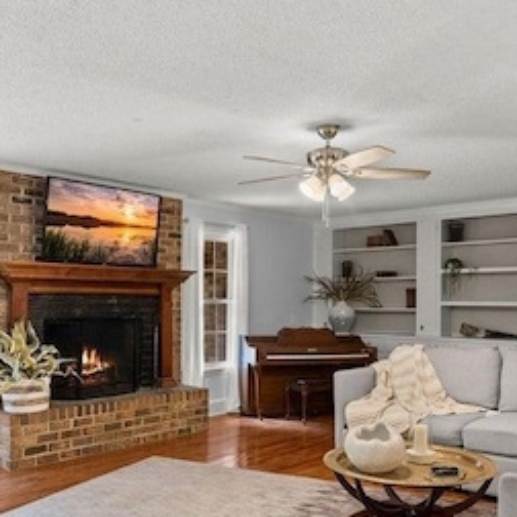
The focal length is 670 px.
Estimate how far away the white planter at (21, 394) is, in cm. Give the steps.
Opposite edges: (0, 400), (50, 394)
Real span ≈ 37.6 cm
Apparent span = √((50 − 0)² + (400 − 394)²) = 50 px
Distance = focal length × real span / apparent span = 670 × 37.6 / 50 = 503.8 cm
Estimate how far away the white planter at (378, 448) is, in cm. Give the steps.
Opposite edges: (342, 448), (406, 448)
Real span ≈ 29.1 cm
Apparent span = 406 − 342 = 64 px
Distance = focal length × real span / apparent span = 670 × 29.1 / 64 = 304.6 cm
